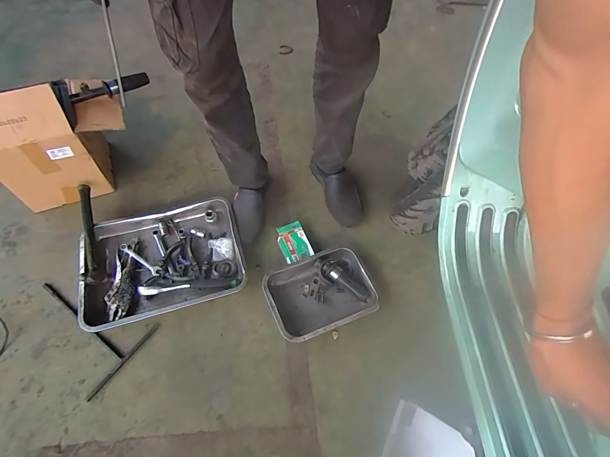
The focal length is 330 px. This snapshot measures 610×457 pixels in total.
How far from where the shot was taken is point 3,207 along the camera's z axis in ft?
2.90

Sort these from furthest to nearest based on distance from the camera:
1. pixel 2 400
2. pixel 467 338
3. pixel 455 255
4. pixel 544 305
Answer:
pixel 2 400, pixel 455 255, pixel 467 338, pixel 544 305

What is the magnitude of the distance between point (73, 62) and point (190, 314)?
1236mm

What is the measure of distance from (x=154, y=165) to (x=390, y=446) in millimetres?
969

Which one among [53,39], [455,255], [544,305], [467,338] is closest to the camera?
[544,305]

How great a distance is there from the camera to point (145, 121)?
1086 millimetres

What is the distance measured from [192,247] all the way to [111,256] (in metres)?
0.21

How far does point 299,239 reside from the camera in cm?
88.3

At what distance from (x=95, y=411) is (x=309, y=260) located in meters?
0.58

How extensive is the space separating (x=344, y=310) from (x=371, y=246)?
21.0 centimetres

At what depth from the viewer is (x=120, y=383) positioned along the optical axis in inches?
27.94

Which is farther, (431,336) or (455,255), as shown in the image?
(431,336)

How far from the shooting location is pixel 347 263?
34.57 inches

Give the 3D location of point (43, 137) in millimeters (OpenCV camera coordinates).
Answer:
(-613, -214, 739)

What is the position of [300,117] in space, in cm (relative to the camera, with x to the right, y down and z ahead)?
(-2.1, -40.1, 119.1)

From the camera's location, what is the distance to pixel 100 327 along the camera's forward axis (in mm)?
737

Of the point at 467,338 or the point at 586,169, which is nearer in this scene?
the point at 586,169

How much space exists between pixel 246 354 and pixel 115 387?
29.7 centimetres

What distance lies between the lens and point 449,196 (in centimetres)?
48.4

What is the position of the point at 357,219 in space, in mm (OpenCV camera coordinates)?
(147, -26, 950)

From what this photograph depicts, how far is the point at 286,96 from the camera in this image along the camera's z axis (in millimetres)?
1253

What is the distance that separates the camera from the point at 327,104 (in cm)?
76.0

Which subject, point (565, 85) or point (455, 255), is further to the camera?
point (455, 255)
